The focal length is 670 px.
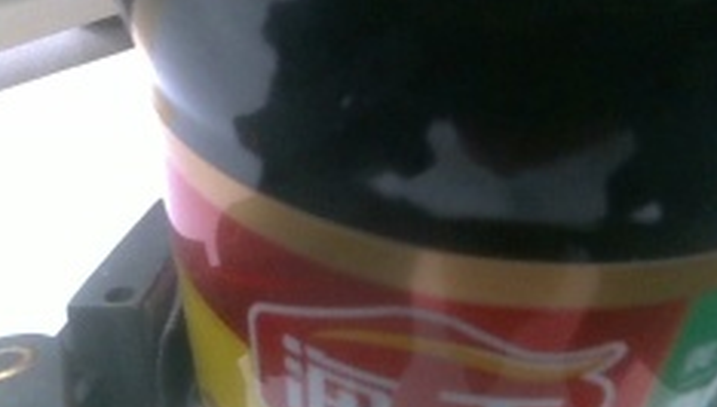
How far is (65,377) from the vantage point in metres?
0.067

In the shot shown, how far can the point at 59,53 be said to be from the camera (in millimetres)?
1477

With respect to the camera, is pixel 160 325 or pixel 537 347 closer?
pixel 537 347

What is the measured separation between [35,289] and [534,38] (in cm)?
22.3

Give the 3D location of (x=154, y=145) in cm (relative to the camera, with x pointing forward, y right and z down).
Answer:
(29.7, -9.0, -2.6)

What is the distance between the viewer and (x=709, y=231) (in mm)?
48

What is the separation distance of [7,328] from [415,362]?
193 millimetres

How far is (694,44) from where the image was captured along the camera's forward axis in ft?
0.129

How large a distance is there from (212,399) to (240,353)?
0.014 metres

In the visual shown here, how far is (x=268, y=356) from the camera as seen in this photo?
2.42 inches

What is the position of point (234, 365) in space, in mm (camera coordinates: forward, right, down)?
(66, -12, 16)

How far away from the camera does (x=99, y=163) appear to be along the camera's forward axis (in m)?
0.285

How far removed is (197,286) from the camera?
0.065 metres

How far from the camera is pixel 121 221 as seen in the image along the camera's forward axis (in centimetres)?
25.4

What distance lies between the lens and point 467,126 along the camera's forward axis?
4.3 cm

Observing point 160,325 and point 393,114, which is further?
point 160,325

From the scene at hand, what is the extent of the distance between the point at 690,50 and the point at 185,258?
0.154 feet

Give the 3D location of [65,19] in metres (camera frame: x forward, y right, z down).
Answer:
(1.412, -0.621, -0.391)
